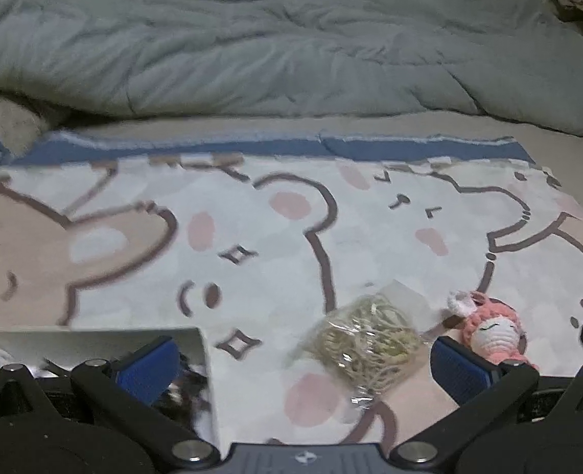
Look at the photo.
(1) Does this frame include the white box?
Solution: yes
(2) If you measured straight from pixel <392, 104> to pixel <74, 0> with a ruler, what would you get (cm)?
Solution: 65.6 centimetres
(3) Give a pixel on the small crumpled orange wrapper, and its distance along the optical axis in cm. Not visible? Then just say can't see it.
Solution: can't see it
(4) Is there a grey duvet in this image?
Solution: yes
